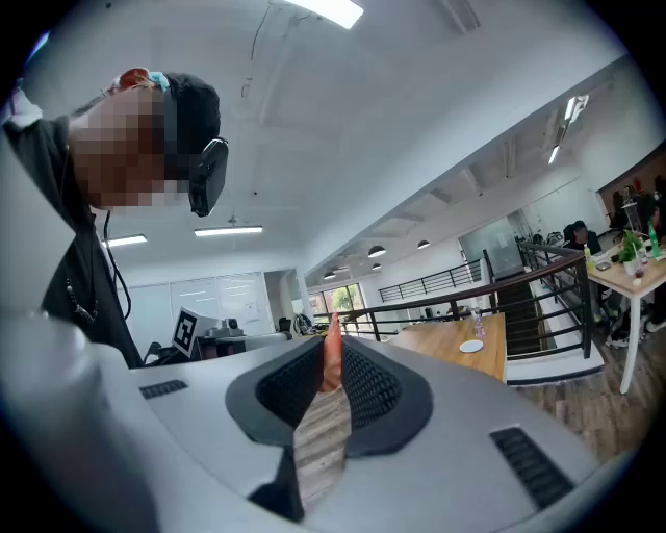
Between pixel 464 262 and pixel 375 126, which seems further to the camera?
pixel 464 262

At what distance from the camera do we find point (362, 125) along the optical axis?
68.09 inches

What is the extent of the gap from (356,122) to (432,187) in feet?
4.790

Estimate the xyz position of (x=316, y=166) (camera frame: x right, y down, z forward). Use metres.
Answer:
(-0.304, -1.624, 2.376)

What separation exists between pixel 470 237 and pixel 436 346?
6304mm

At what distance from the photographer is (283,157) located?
6.728ft

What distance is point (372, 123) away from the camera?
5.275ft

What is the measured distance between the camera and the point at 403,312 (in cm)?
763.2

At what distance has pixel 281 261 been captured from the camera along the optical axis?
11.279ft

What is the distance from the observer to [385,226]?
17.181 ft

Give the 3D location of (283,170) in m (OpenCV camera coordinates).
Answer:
(-0.833, -1.509, 2.269)

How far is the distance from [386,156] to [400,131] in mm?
322

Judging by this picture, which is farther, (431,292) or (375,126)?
(431,292)

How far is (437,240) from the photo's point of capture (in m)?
5.641

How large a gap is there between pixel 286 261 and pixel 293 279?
503mm

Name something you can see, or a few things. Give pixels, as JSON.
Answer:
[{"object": "orange shrimp", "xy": [331, 362]}]

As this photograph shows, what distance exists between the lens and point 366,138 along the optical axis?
1735 millimetres

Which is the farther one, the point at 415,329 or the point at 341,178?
the point at 341,178
